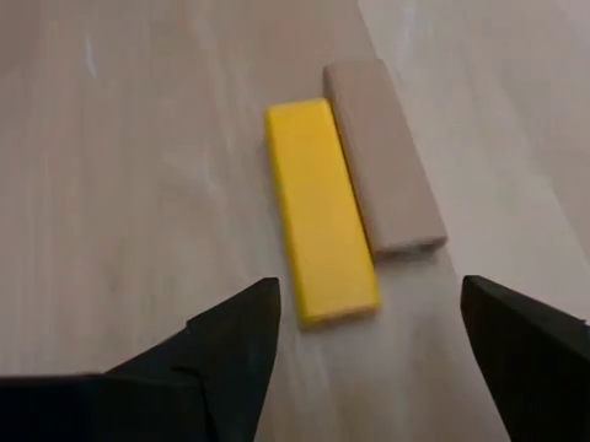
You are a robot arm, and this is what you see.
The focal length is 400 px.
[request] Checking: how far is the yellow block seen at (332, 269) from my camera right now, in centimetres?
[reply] Roughly 11.6 centimetres.
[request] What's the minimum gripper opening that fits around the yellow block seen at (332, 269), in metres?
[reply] The yellow block seen at (332, 269): about 0.023 metres.
